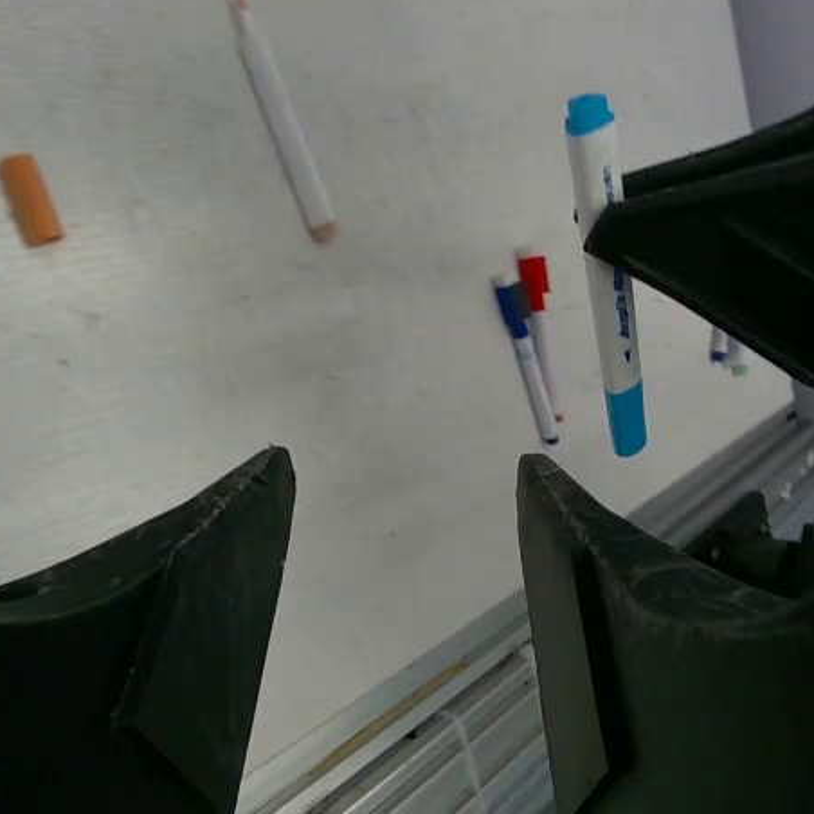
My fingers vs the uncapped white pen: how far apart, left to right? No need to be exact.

left by 63 mm

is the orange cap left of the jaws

yep

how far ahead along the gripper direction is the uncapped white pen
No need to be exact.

219 mm

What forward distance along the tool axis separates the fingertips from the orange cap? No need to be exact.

127 mm

